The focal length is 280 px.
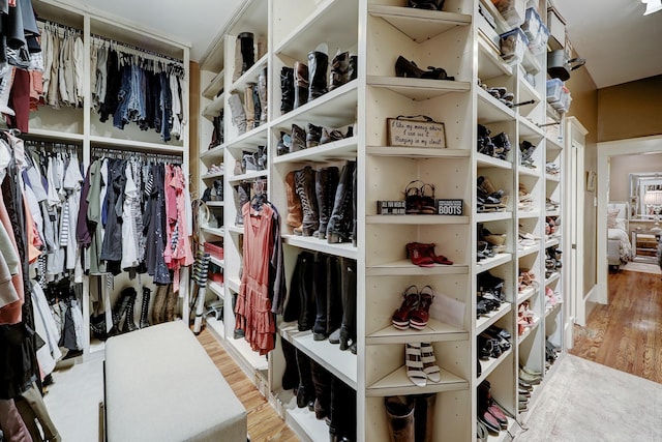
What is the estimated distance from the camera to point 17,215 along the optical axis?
120 centimetres

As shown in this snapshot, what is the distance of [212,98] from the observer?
3.32 m

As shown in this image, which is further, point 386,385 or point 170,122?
point 170,122

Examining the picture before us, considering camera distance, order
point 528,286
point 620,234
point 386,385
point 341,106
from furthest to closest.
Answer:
point 620,234 > point 528,286 > point 341,106 > point 386,385

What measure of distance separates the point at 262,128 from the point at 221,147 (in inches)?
36.0

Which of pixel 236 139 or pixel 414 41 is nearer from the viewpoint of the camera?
pixel 414 41

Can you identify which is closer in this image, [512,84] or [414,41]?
[414,41]

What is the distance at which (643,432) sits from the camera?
5.54ft

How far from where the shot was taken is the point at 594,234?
3719mm

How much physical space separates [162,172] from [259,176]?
1.17 metres

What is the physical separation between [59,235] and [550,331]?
4.17 meters

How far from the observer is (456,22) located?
1.21 m

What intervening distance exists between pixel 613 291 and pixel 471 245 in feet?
17.1

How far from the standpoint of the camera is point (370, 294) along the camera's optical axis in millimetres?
1224

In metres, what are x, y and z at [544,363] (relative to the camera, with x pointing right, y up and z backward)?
(1.57, -1.05, -2.08)

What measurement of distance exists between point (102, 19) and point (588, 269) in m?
5.63

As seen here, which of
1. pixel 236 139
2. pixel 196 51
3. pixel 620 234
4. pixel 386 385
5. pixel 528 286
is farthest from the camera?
pixel 620 234

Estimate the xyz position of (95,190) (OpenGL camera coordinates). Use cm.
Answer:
(-186, 24, -224)

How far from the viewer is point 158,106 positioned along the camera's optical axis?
8.71ft

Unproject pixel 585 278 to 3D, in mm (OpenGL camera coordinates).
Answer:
(3032, -689, -3365)

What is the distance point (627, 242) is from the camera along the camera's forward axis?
622cm

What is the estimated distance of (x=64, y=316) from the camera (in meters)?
2.24

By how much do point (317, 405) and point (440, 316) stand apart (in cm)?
89
